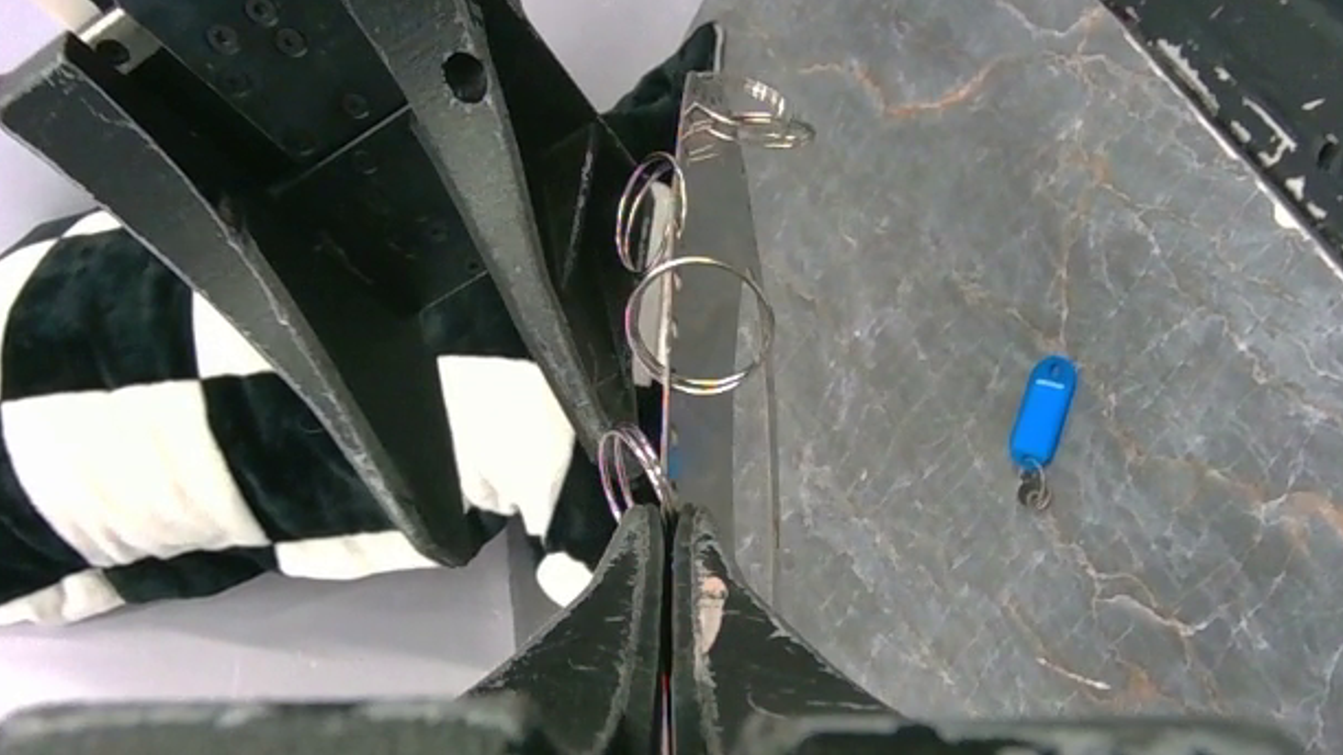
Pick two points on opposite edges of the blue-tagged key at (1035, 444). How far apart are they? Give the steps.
Physical size ~ 6.4 cm
Opposite edges: (1022, 504), (1056, 356)
Size in pixels = sqrt((1056 - 1022)**2 + (504 - 356)**2) = 152 px
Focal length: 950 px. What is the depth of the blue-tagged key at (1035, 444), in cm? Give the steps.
Distance from the camera = focal length * physical size / size in pixels = 950 * 6.4 / 152 = 40.0 cm
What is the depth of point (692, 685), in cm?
8.4
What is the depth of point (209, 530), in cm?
71.2
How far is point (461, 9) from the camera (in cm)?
16.8
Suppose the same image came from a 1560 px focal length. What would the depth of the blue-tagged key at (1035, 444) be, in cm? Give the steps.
Distance from the camera = focal length * physical size / size in pixels = 1560 * 6.4 / 152 = 65.7 cm
